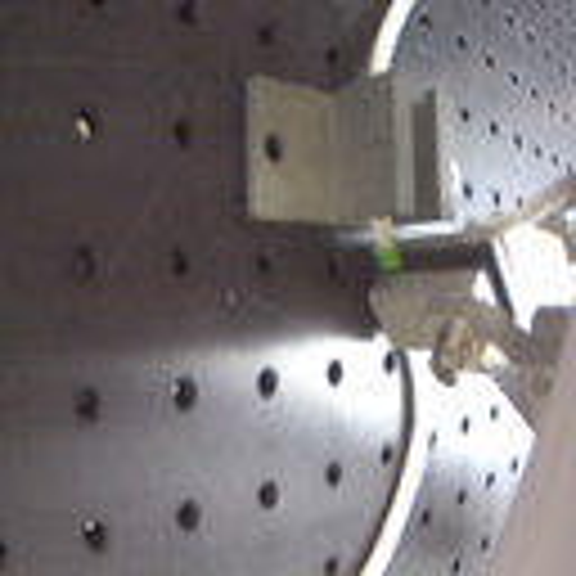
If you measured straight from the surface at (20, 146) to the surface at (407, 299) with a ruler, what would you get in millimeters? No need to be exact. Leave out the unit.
113
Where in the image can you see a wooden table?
Wooden table not found.
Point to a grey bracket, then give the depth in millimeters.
(339, 155), 132 mm
